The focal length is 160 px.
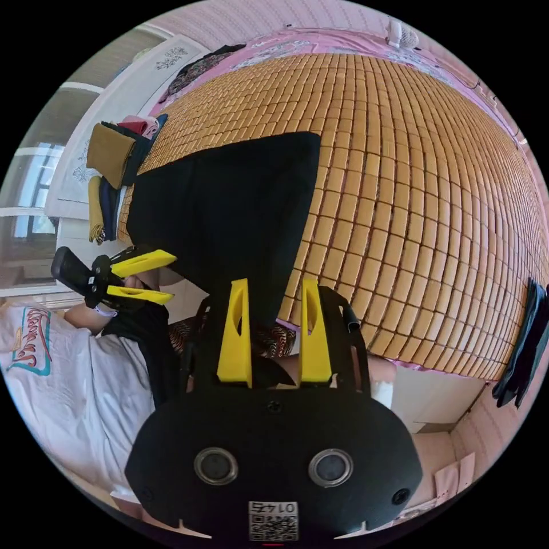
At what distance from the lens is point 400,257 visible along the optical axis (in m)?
0.175

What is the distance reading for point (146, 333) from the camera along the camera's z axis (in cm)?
32.2

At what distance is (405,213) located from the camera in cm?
16.8

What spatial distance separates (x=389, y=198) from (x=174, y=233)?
41.2 cm

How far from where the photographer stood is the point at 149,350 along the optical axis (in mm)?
284

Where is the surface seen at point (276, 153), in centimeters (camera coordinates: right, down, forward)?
(0.1, -21.7, 22.6)

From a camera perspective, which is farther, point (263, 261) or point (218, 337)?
point (263, 261)

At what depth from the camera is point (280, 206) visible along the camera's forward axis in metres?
0.230

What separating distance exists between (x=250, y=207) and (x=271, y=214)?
1.61 inches

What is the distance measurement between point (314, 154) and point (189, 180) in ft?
0.887

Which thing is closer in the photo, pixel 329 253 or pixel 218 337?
pixel 218 337

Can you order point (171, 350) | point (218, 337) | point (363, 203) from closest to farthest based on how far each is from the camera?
point (218, 337) → point (363, 203) → point (171, 350)

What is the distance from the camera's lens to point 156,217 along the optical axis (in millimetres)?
325

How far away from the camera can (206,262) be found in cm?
28.2

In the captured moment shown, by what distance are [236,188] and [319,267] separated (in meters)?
0.199

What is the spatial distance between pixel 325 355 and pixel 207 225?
0.295 meters

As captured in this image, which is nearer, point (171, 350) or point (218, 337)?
point (218, 337)

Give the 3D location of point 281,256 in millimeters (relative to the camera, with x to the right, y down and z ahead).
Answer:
(8, -34, 232)

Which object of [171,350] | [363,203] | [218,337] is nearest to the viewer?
[218,337]

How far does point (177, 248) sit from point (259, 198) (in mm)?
208

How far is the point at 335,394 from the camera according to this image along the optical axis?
0.150 ft

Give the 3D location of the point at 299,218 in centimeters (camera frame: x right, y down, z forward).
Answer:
(3.5, -8.8, 22.1)

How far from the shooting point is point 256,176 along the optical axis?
0.242 m
